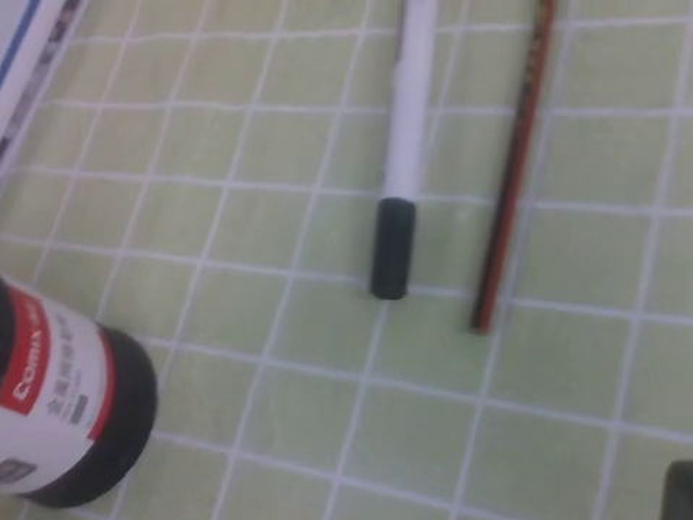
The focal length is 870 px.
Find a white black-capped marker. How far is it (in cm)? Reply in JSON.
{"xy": [397, 213], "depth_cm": 34.1}
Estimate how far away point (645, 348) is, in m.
0.29
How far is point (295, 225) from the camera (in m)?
0.37
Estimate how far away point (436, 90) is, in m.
0.36
